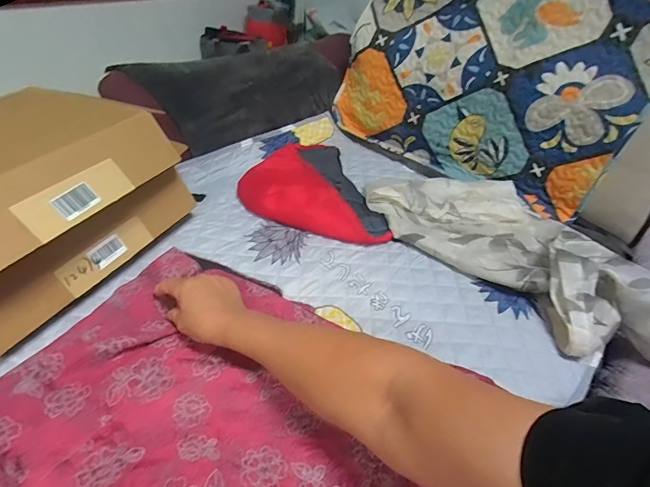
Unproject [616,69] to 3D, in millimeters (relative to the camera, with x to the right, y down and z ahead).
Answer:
(567, -338, 768)

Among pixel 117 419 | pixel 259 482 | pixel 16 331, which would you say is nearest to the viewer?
pixel 259 482

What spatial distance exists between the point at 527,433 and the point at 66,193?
1.744 ft

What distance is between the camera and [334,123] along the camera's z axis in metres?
1.113

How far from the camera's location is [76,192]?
0.492 metres

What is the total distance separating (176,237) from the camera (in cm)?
67.9

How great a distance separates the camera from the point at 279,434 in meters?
0.434

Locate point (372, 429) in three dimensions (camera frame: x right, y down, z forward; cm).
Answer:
(4.0, 15.6, 33.1)

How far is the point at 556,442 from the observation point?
22.1 centimetres

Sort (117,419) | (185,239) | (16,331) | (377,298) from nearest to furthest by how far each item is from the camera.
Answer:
1. (117,419)
2. (16,331)
3. (377,298)
4. (185,239)

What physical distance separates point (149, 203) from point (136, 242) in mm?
66

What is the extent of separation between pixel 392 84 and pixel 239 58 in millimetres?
399

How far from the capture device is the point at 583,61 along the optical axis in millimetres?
818

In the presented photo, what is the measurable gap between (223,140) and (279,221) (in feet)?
0.996

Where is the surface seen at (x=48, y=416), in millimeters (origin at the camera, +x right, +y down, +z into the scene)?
(-296, 185, 422)

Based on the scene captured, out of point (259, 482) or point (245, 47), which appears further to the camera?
point (245, 47)

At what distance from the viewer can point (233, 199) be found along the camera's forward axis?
79.7 centimetres

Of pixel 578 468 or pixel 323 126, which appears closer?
pixel 578 468

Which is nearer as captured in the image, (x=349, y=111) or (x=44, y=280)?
(x=44, y=280)

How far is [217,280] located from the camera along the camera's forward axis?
0.507 m

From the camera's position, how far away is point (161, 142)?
2.019ft

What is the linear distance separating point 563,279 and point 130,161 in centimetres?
65.1

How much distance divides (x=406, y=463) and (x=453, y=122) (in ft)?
2.794
